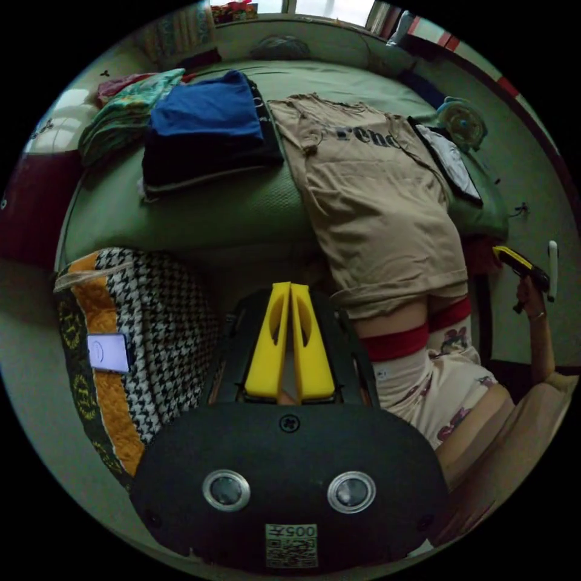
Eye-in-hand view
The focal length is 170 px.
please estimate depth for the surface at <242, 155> Roughly 9.2 inches.
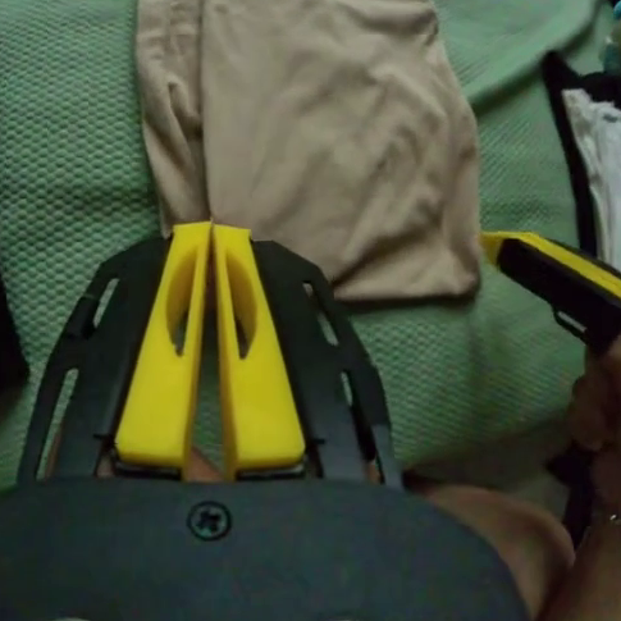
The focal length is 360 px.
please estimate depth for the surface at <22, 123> Roughly 6.1 inches.
